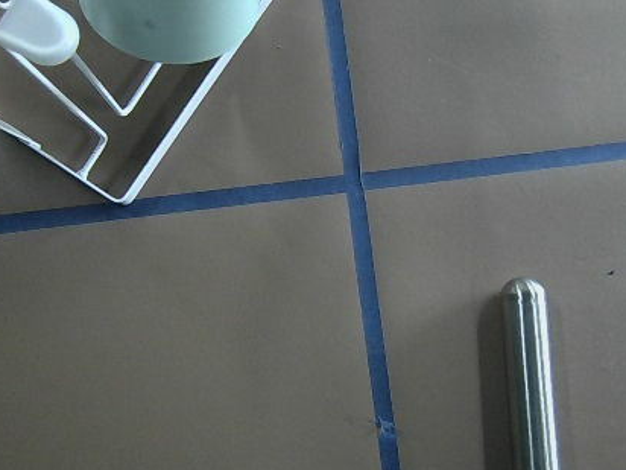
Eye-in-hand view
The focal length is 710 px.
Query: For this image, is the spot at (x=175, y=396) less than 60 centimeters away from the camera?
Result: yes
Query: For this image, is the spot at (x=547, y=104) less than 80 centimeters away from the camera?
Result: yes
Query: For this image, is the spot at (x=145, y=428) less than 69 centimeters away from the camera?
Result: yes
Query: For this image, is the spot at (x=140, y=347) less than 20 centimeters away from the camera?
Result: no
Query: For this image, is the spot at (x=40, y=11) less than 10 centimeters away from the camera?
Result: no
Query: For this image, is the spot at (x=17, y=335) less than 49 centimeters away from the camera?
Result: yes
